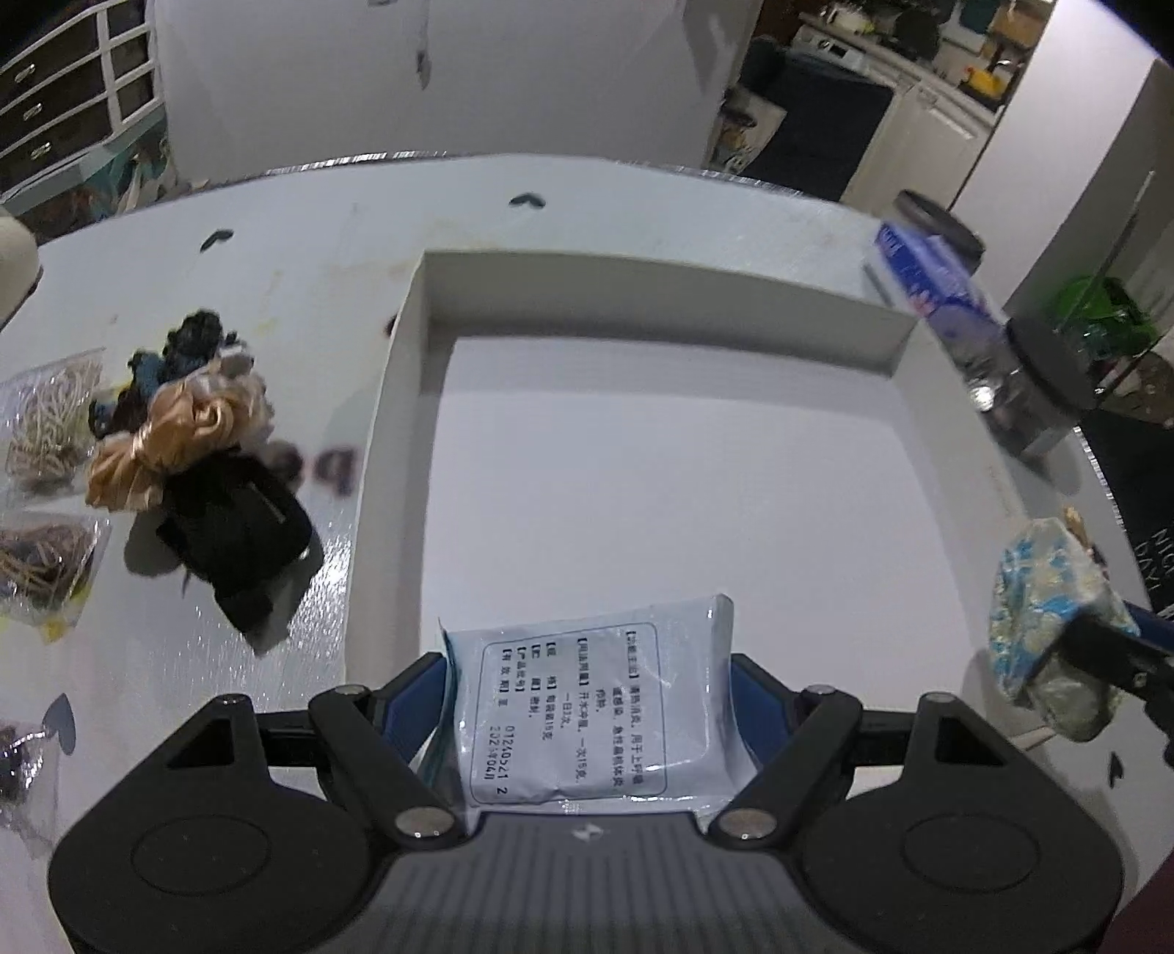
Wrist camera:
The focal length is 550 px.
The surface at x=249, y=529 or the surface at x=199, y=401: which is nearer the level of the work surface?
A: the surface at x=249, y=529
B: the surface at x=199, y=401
A
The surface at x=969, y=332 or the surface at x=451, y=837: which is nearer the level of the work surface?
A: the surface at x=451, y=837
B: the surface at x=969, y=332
B
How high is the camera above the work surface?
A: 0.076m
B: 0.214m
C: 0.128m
B
